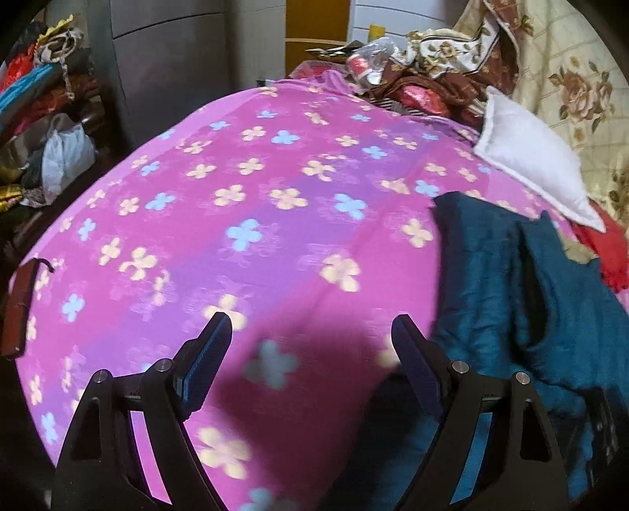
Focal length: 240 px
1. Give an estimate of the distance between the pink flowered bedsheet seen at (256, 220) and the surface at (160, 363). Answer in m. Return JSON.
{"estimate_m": 0.20}
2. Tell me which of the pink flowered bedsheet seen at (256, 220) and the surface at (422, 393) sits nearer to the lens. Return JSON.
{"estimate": "surface at (422, 393)"}
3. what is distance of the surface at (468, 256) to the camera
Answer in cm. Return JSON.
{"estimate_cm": 18}
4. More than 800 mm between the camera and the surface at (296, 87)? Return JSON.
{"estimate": false}
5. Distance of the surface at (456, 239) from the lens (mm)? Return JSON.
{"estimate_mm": 202}
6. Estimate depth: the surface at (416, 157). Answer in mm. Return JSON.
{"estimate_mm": 359}
